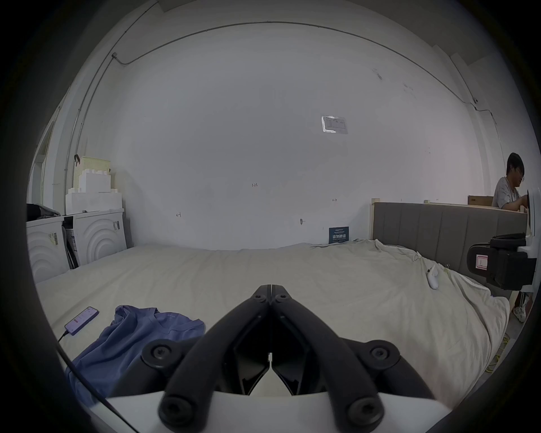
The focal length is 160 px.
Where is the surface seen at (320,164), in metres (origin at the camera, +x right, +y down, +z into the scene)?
(0.380, -0.402, 1.147)

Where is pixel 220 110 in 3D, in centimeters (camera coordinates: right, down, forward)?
(-41.8, -87.4, 108.5)

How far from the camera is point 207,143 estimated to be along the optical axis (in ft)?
3.659

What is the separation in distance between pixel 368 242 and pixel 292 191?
0.681 m

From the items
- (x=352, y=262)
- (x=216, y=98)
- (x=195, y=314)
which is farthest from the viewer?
(x=216, y=98)

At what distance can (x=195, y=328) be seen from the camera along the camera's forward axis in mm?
325

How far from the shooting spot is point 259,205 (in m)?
1.168

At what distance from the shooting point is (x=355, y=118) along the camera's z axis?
43.17 inches

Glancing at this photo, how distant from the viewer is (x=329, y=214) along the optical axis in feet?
3.880

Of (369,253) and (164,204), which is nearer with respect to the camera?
(369,253)

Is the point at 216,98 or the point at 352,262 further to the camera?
the point at 216,98

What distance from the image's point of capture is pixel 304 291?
0.527 meters

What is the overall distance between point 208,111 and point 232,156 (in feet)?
1.604

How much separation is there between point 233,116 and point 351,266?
1.314 meters

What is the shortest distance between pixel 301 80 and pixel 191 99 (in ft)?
3.253

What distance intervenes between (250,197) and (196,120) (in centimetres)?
81.8

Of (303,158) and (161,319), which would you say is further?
(303,158)

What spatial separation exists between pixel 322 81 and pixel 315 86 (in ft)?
0.403

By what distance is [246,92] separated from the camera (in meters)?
1.068

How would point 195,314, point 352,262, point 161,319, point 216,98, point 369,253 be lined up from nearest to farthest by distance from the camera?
1. point 161,319
2. point 195,314
3. point 352,262
4. point 369,253
5. point 216,98

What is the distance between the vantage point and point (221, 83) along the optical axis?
1048mm

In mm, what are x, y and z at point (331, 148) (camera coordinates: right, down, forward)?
(479, -547, 1133)

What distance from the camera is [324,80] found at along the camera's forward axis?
1048 millimetres
